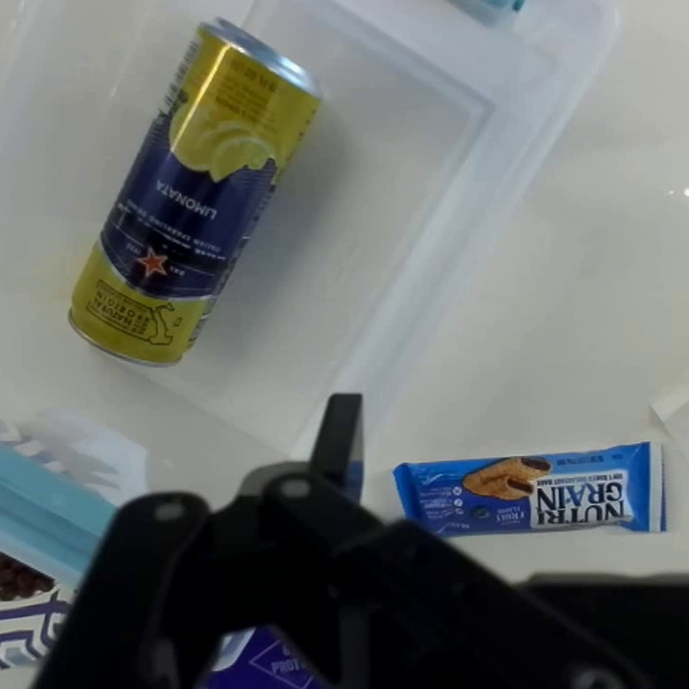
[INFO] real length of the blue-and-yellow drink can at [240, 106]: 14.5 centimeters
